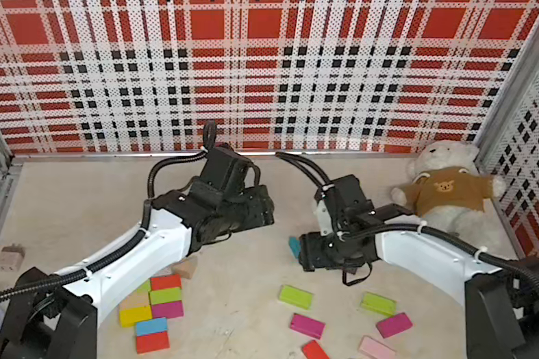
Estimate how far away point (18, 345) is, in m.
0.510
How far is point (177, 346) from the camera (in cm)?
92.3
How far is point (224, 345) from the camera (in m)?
0.927
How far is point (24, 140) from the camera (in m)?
1.236
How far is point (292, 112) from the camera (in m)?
1.207
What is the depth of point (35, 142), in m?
1.254
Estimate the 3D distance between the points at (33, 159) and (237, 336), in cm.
70.7
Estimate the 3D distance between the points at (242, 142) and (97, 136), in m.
0.366
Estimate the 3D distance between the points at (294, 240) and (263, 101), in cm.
34.4
